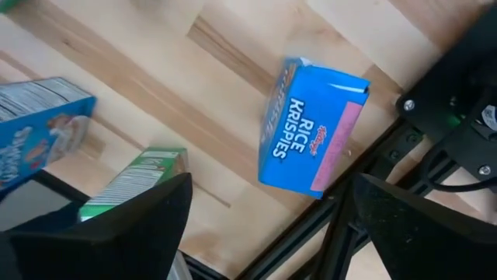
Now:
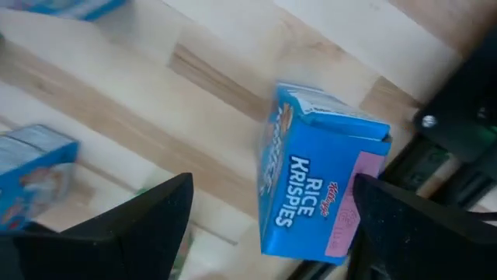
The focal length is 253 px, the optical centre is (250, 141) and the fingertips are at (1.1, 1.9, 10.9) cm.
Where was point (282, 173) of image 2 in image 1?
[283, 113]
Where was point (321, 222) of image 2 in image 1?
[310, 159]
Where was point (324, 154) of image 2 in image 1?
[317, 100]
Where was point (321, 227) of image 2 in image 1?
[308, 164]
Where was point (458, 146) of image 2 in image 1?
[431, 128]
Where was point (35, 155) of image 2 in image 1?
[61, 103]
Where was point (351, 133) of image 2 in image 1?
[340, 84]
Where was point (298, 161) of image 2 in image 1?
[295, 102]
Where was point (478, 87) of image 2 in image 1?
[451, 79]
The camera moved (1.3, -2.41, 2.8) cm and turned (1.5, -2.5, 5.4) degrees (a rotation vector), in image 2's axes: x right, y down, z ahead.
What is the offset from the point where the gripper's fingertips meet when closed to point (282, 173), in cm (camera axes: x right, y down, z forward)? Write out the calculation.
In image 1: (283, 113)
Lens distortion: small
Corrected for the turn = (283, 113) rotated by (-1.5, 2.5, -5.4) degrees = (292, 116)
Parallax in y = 116 - 173 = -57 px
Pixels from centre = 116 - 141 = -25 px
Depth = (focal length * move down - pixels from centre * move ahead) / parallax = (253 * (-2.41) - (-25) * 2.8) / (-57) = (-609.73 - (-70)) / (-57) = -539.73 / (-57) = 9.5 cm
Right of the camera = (x - centre x) * depth / focal length = (282 - 250) * 9.5 / 253 = 1.2 cm
Down from the camera = (y - centre y) * depth / focal length = (173 - 141) * 9.5 / 253 = 1.2 cm
Offset = (right, down, depth) - fingertips = (1.2, 1.2, 9.5) - (1.1, 1.9, 10.9) = (0.1, -0.7, -1.4) cm
Would the fingertips close on that exact spot? maybe
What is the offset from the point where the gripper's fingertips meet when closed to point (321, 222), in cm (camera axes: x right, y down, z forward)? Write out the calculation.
In image 1: (310, 159)
Lens distortion: small
Corrected for the turn = (310, 159) rotated by (-1.5, 2.5, -5.4) degrees = (324, 160)
Parallax in y = 160 - 222 = -62 px
Pixels from centre = 160 - 141 = 19 px
Depth = (focal length * move down - pixels from centre * move ahead) / parallax = (253 * (-2.41) - 19 * 2.8) / (-62) = (-609.73 - 53.2) / (-62) = -662.93 / (-62) = 10.7 cm
Right of the camera = (x - centre x) * depth / focal length = (321 - 250) * 10.7 / 253 = 3.0 cm
Down from the camera = (y - centre y) * depth / focal length = (222 - 141) * 10.7 / 253 = 3.4 cm
Offset = (right, down, depth) - fingertips = (3.0, 3.4, 10.7) - (1.1, 1.9, 10.9) = (1.9, 1.5, -0.2) cm
Would the fingertips close on that exact spot? maybe
